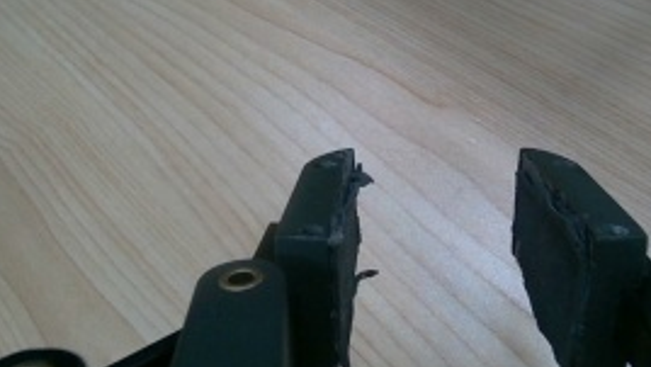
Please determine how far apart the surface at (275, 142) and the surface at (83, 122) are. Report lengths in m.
0.083 meters
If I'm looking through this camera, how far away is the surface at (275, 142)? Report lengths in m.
0.187 meters
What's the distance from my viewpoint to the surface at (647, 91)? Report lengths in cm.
15.3 centimeters
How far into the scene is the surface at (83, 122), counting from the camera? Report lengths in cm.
21.8 centimeters
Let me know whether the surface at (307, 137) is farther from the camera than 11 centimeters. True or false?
true
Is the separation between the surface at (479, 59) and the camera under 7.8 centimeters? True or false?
false
